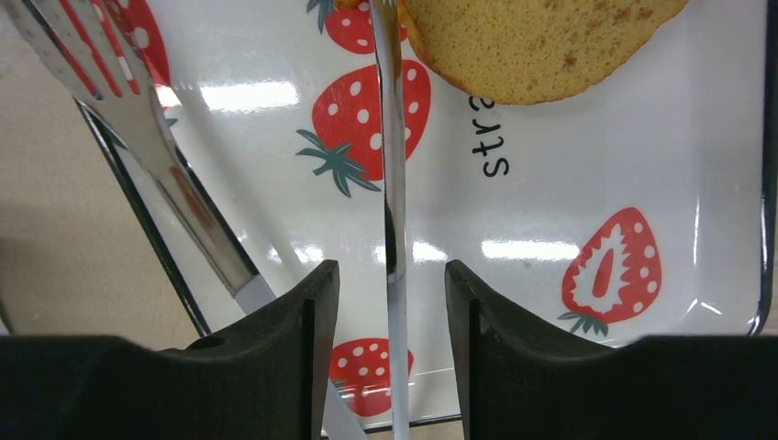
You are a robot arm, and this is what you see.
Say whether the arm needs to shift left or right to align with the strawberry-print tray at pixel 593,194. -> Right
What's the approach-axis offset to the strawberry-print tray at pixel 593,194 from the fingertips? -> 3.9 centimeters
